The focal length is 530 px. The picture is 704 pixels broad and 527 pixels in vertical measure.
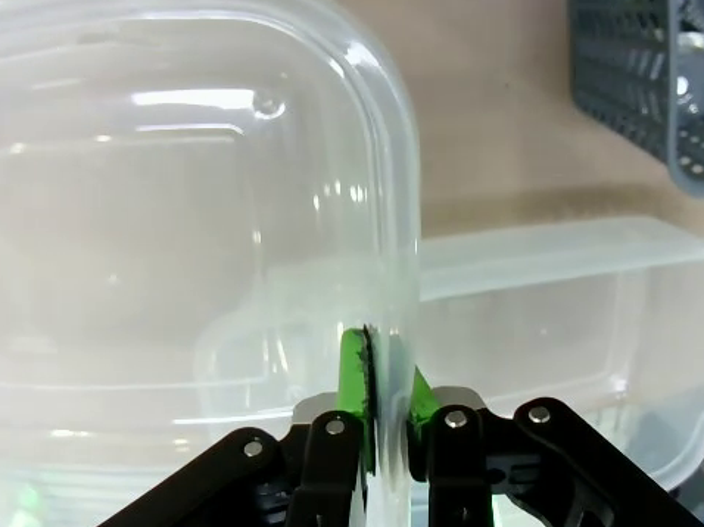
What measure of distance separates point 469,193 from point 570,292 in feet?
0.365

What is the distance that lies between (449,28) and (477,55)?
0.023 m

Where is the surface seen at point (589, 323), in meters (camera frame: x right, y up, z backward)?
(0.180, -0.046, -0.378)

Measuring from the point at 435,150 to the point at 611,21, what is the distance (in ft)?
0.429

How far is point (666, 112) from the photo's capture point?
198 millimetres

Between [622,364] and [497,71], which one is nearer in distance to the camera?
[497,71]

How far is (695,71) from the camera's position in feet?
0.958

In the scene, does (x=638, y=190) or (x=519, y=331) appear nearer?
(x=638, y=190)

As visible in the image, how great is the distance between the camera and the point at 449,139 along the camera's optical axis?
1.032ft

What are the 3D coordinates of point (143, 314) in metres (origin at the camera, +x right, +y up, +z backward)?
(-0.133, -0.033, -0.324)

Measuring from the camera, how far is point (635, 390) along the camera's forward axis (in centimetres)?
40.6

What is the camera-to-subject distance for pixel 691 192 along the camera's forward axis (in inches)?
7.91

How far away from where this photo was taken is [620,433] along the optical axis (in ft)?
1.341

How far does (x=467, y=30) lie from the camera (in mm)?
286

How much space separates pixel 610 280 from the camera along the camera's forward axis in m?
0.363

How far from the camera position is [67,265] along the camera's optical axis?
0.309 meters

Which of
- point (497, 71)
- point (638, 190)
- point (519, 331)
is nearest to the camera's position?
point (497, 71)

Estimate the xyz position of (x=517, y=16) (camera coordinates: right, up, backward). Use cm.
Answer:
(9.7, 14.5, -28.3)

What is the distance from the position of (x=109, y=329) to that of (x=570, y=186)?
0.317 meters

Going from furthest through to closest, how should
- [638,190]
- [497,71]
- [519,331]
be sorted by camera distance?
[519,331], [638,190], [497,71]

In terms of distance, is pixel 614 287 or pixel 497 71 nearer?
pixel 497 71

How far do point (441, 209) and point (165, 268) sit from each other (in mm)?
175

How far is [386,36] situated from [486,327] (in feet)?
0.691
